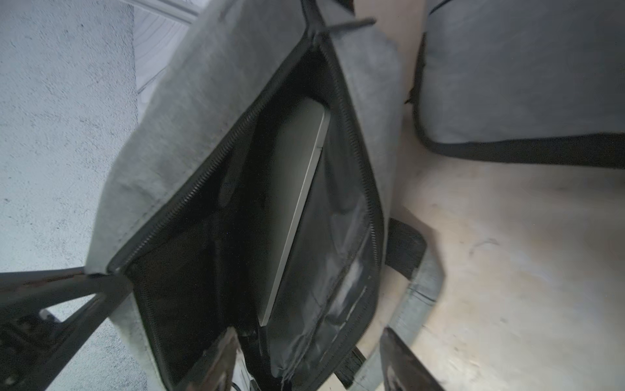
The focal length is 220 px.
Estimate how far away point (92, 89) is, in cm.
46.6
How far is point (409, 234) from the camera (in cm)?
16.6
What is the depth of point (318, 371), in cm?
21.7
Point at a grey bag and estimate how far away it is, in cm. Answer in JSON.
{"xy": [261, 52], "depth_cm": 9.6}
